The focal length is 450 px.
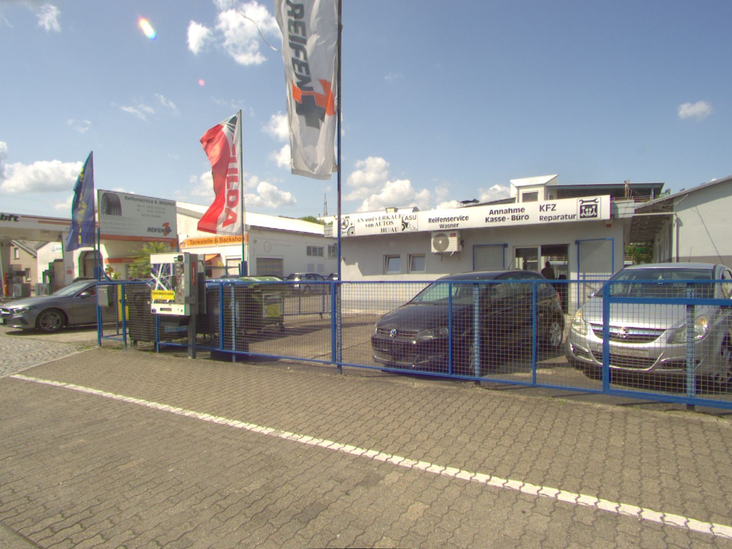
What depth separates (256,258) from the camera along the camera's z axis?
1199 inches

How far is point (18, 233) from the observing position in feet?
95.4

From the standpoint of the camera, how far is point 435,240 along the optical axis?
49.0ft

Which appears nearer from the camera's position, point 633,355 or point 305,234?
point 633,355

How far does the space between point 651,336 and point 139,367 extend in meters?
7.09

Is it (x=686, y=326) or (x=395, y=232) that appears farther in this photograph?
(x=395, y=232)

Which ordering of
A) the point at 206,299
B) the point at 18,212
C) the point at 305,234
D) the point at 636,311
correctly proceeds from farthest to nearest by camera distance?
the point at 305,234
the point at 18,212
the point at 206,299
the point at 636,311

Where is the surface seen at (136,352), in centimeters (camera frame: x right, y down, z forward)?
(-440, 143, 846)

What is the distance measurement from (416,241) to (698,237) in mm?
21867

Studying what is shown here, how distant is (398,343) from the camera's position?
249 inches

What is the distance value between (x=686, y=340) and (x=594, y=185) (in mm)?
74225

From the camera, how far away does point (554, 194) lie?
7466 centimetres

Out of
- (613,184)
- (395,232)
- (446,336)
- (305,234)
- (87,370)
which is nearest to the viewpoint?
(446,336)

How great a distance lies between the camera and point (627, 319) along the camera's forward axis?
5.32 meters

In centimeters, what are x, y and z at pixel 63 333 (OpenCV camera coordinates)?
(-792, 149, 1153)

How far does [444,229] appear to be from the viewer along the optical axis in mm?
14602

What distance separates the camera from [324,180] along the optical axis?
603 cm

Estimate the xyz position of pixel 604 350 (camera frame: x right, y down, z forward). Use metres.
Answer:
(2.87, 0.88, 5.46)

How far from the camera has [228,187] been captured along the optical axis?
1265 centimetres

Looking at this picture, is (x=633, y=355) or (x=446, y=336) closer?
(x=633, y=355)

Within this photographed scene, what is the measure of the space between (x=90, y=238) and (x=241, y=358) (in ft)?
41.6

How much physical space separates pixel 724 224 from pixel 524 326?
29611 millimetres

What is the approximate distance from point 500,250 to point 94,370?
37.9ft
